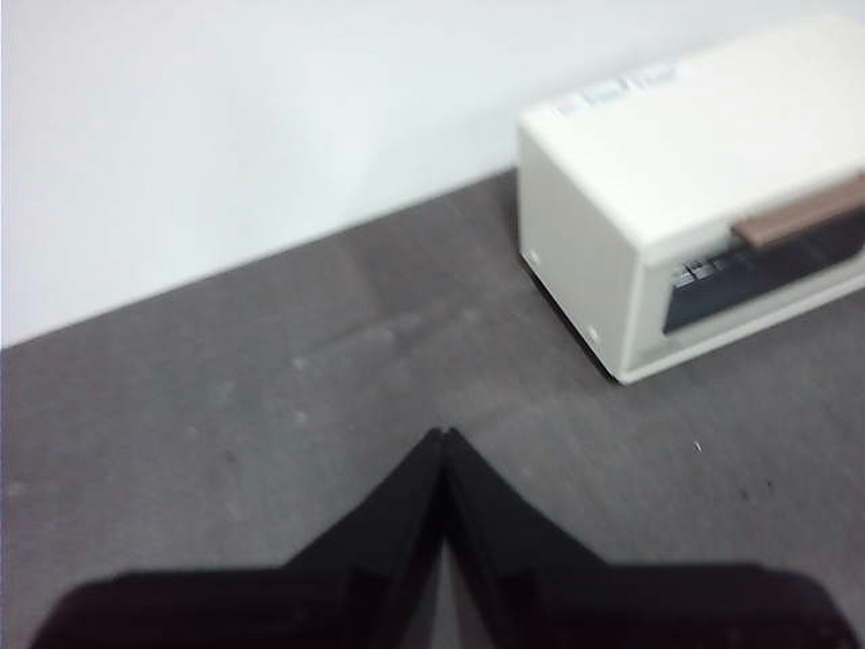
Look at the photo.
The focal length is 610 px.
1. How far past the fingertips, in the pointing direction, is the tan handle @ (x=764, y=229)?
35.8 cm
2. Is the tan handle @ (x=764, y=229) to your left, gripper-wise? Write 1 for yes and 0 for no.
0
